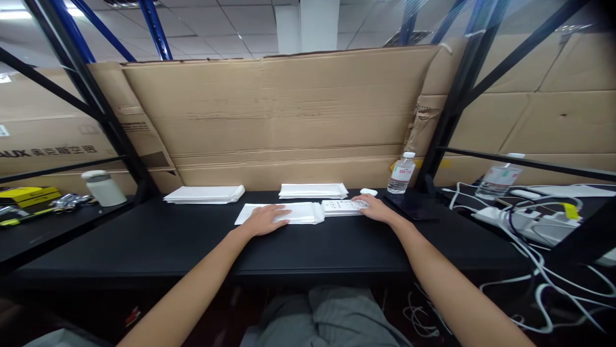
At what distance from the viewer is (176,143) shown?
530 mm

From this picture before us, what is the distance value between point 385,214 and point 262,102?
1.864 feet

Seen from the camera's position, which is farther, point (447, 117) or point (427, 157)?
point (427, 157)

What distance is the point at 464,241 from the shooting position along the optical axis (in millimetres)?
384

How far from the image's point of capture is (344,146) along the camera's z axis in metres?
0.589

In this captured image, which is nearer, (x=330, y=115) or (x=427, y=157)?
(x=330, y=115)

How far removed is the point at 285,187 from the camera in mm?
604

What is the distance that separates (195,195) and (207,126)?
0.340 metres

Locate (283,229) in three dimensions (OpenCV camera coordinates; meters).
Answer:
(-0.067, 0.202, 0.417)

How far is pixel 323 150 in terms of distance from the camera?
0.594m

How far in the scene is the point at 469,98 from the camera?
47.8cm

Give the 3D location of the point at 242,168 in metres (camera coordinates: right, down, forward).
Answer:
(-0.272, -0.026, 0.610)

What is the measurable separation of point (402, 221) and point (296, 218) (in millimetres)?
262

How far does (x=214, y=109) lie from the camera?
47.7cm

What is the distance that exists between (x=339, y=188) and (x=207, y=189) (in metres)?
0.513

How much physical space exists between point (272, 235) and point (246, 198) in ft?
0.786

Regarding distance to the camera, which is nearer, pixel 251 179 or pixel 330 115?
pixel 330 115

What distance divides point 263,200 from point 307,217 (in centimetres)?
19.3

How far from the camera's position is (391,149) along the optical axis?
612 millimetres

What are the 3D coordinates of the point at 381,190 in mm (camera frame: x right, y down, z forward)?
(302, 89, 643)

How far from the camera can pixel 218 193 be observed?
21.63 inches
